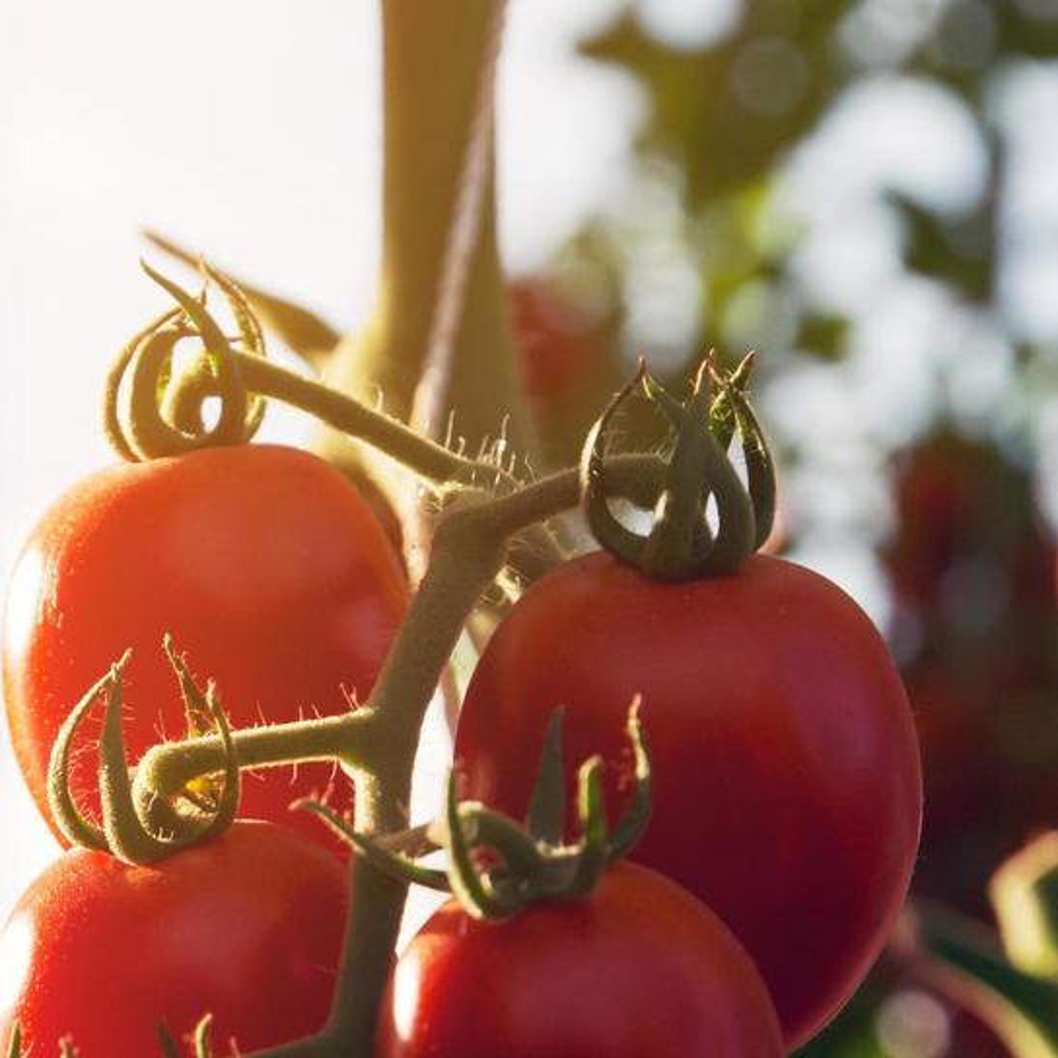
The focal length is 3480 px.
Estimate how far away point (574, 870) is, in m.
0.303
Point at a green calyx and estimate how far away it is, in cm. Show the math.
Pixel: (516, 848)
Edges: (384, 872), (648, 798)
Size in pixels = √((648 - 384)² + (872 - 798)²) = 274 px
Actual size ≈ 2.4 cm
Depth = focal length × actual size / size in pixels = 3480 × 2.4 / 274 = 30.5 cm
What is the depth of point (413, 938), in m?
0.310
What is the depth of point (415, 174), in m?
0.418
